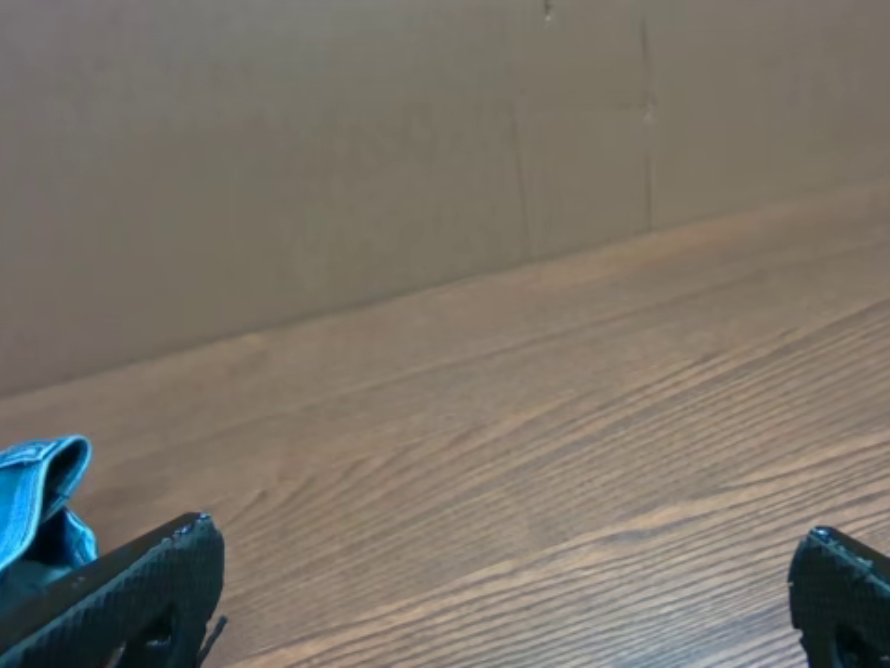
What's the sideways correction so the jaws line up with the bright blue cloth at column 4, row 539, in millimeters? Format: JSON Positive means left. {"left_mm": 221}
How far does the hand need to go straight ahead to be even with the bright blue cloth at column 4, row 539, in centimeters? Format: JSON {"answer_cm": 12.4}
